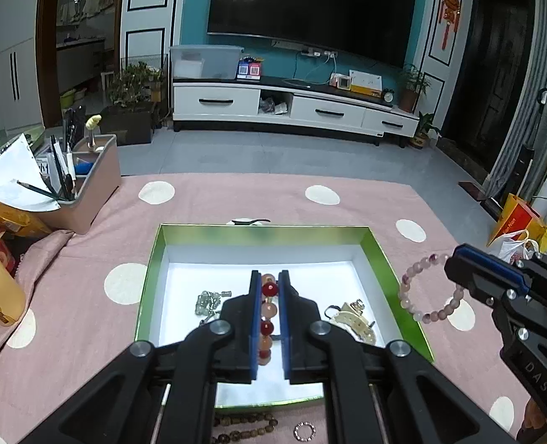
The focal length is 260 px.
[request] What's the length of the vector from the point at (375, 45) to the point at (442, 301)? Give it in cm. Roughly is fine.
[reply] 215 centimeters.
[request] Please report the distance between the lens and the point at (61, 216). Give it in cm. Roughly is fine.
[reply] 30 centimeters.
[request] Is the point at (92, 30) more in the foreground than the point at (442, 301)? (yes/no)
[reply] No.
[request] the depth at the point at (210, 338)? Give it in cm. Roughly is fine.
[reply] 7 centimeters.
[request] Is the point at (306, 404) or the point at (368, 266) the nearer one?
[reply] The point at (306, 404).
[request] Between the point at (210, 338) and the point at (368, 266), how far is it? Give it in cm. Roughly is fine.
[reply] 30 centimeters.
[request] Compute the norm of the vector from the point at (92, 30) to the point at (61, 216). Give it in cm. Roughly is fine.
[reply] 399 centimeters.
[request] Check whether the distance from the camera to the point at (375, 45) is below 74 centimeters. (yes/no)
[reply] No.
